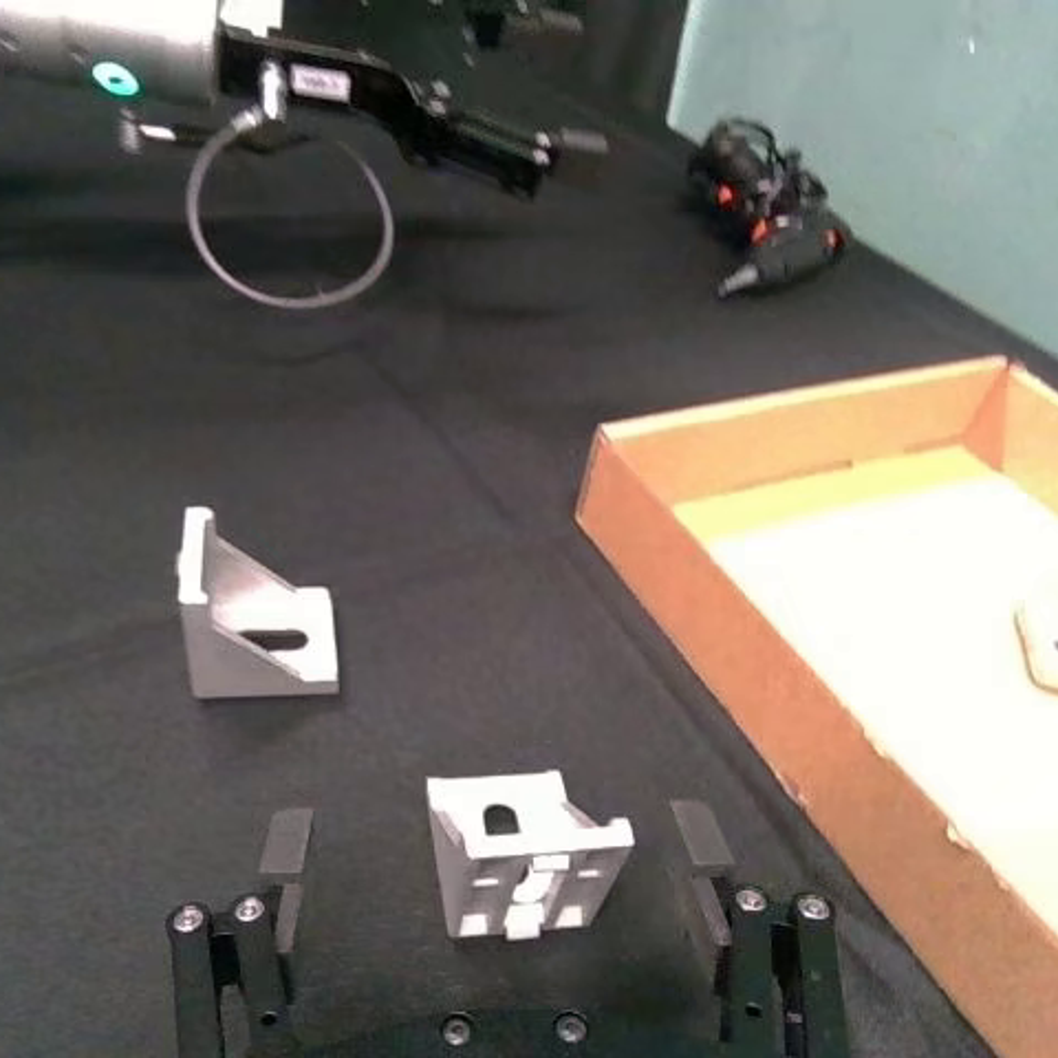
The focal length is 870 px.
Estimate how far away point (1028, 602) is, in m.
0.300
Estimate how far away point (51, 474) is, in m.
0.300
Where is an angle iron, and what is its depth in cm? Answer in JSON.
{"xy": [521, 847], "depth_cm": 17.0}
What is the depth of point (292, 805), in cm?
21.6
